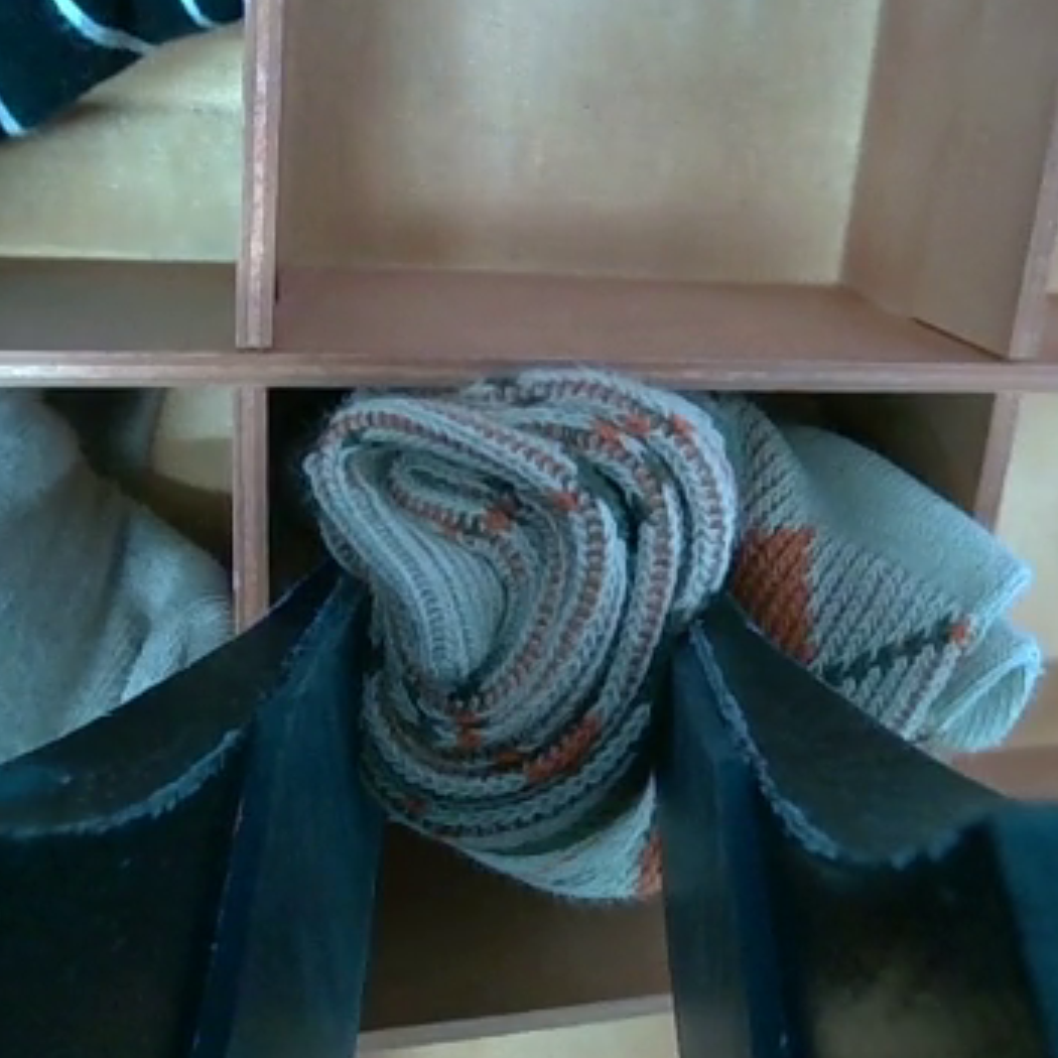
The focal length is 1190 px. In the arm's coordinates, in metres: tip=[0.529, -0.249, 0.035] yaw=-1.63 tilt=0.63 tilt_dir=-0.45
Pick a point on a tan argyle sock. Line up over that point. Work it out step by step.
Tan argyle sock: at (521, 509)
Spot straight below the gripper: (526, 562)
Gap right in the image ~ -0.006 m
Gap up in the image ~ 0.017 m
Image right, in the arm's axes = (cos(yaw), sin(yaw)) = (cos(-1.63), sin(-1.63)) = (-0.059, -0.998)
Image up, in the arm's axes = (-sin(yaw), cos(yaw)) = (0.998, -0.059)
Move = gap right * image right + gap up * image up = -0.006 * (-0.059, -0.998) + 0.017 * (0.998, -0.059) = (0.017, 0.005) m
Goal = tip + move = (0.529, -0.249) + (0.017, 0.005) = (0.546, -0.244) m
Distance to move = sqrt(0.017**2 + 0.005**2) = 0.018 m
Lined up already (within 0.02 m)? 0.018 < 0.02, so yes
